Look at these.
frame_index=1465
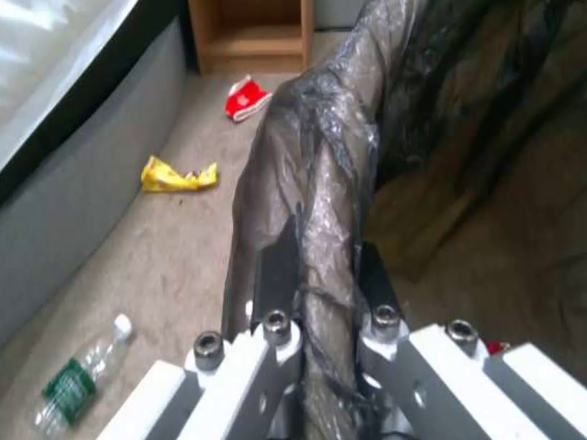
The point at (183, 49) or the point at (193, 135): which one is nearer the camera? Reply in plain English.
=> The point at (193, 135), it seems.
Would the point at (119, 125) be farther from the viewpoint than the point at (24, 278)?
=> yes
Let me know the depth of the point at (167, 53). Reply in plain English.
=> It's about 104.4 centimeters away.
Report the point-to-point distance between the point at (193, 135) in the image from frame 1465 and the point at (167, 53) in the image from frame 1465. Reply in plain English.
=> It comes to 20.2 centimeters.
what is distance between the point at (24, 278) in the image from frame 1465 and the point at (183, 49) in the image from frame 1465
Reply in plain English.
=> It comes to 79.7 centimeters.
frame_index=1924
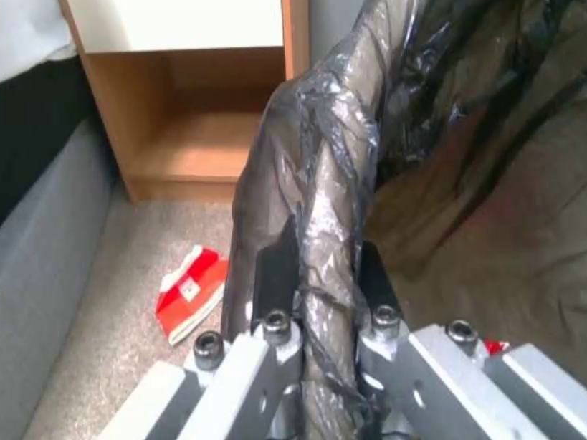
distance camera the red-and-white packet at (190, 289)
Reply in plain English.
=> Around 63.6 centimeters.
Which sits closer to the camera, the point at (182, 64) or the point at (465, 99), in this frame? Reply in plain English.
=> The point at (465, 99), by the look of it.
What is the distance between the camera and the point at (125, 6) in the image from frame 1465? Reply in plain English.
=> Looks like 64.8 centimeters.
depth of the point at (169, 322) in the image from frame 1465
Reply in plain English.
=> Maybe 65.9 centimeters.
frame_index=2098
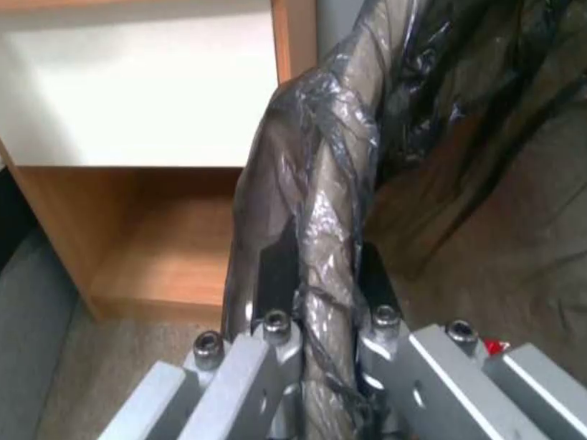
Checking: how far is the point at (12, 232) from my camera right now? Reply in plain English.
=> Roughly 49.6 centimeters.
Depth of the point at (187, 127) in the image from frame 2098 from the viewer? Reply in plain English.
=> It's about 38.3 centimeters away.
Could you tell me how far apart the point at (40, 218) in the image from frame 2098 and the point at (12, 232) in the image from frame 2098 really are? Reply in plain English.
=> Looks like 3.9 centimeters.
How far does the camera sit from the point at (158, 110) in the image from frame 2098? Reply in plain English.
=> Roughly 37.4 centimeters from the viewpoint.
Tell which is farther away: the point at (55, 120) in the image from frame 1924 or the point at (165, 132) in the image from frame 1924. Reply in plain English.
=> the point at (165, 132) in the image from frame 1924
